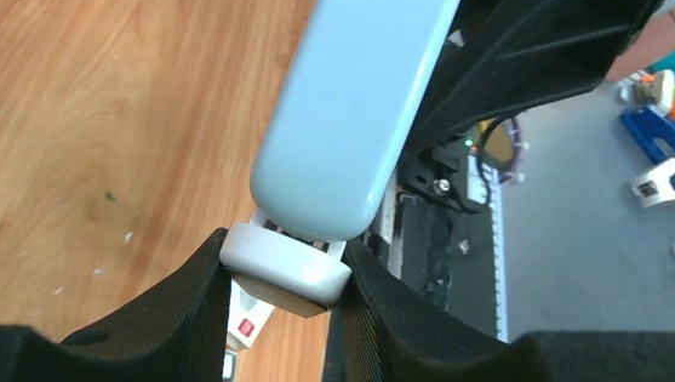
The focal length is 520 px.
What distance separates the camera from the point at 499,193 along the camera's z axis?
50.0 centimetres

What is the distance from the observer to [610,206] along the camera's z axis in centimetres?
61.4

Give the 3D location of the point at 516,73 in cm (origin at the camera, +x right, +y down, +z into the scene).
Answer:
(5.5, -3.7, 16.8)

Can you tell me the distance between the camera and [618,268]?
1.867 feet

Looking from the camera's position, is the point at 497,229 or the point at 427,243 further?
the point at 497,229

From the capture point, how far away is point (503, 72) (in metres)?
0.159

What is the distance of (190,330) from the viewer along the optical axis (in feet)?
0.267

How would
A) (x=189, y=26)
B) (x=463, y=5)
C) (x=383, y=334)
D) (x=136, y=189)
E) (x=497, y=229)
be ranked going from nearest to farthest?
(x=383, y=334)
(x=463, y=5)
(x=136, y=189)
(x=189, y=26)
(x=497, y=229)

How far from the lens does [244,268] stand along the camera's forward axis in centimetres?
10.8

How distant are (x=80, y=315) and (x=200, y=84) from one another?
17.2cm

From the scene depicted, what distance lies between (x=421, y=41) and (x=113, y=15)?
0.296 m

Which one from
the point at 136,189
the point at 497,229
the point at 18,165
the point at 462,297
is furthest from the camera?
the point at 497,229

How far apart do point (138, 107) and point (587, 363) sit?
12.69 inches

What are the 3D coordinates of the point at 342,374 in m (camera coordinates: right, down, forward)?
(0.002, 0.115, 0.335)

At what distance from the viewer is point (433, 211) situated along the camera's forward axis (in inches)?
17.15

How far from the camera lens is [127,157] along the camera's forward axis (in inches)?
11.86

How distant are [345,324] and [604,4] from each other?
0.129 metres

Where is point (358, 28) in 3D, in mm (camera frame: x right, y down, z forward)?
(4, -32, 104)

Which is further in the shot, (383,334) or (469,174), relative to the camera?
(469,174)

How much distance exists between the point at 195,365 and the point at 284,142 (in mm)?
45

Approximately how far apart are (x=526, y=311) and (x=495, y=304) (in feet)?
0.134

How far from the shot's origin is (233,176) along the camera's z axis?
0.340 metres

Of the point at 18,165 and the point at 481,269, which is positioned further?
the point at 481,269
